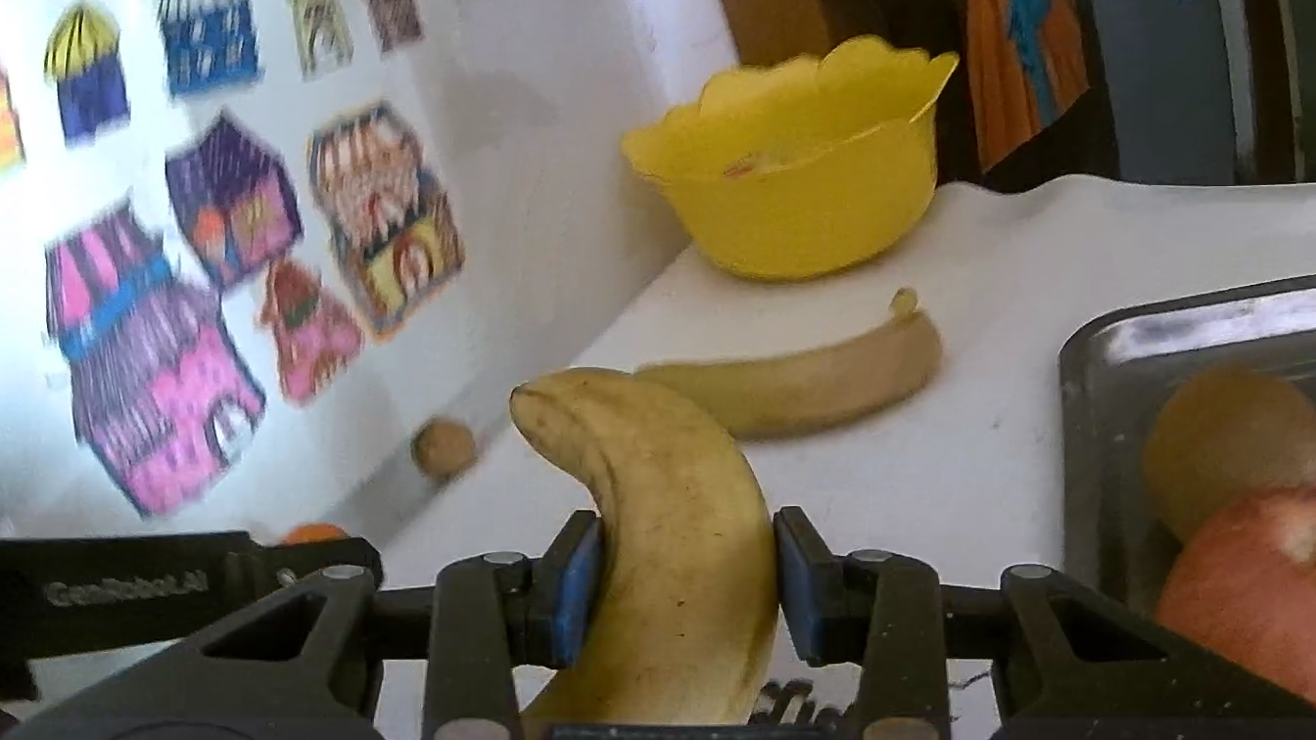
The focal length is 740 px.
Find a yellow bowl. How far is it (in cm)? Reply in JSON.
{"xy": [798, 186], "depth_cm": 38.1}
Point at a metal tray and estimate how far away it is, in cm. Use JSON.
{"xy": [1266, 323], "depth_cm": 24.0}
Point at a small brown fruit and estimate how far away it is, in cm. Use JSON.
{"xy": [441, 446], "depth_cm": 33.7}
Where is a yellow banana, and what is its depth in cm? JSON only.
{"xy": [680, 557], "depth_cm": 11.9}
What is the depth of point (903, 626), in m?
0.076
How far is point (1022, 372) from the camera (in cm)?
29.4
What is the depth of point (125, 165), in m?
0.211
